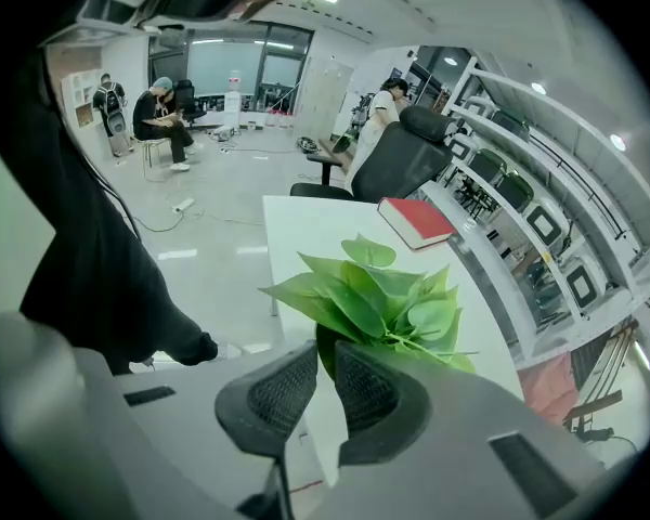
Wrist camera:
Tell me: the point at <380, 156> or the point at <307, 126>, which is nearer the camera?
=> The nearer one is the point at <380, 156>.
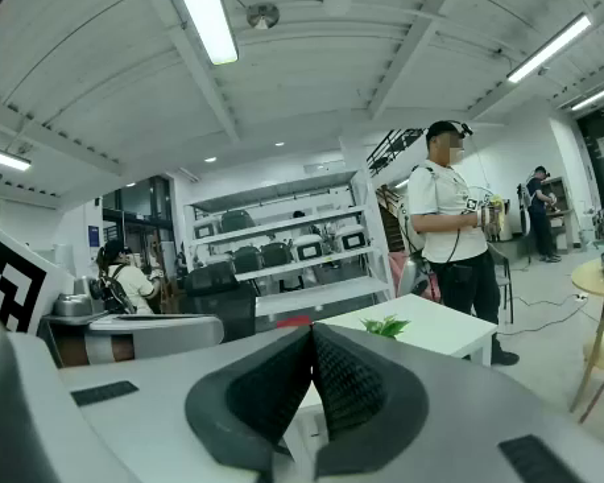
Tell me: the point at <485, 323> or the point at <190, 83>, which is nearer the camera?
=> The nearer one is the point at <485, 323>.
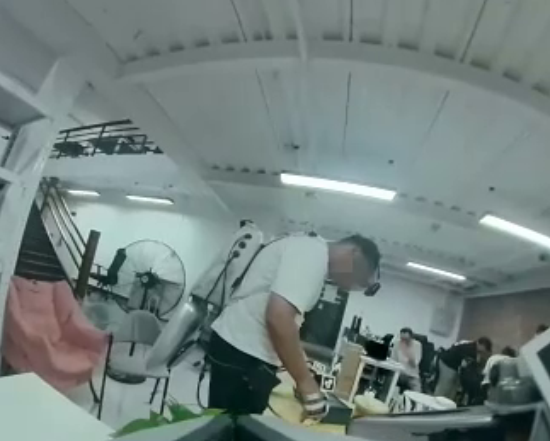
Tell me: the point at <186, 210> or the point at <406, 355>, which is nearer the camera?
=> The nearer one is the point at <406, 355>.
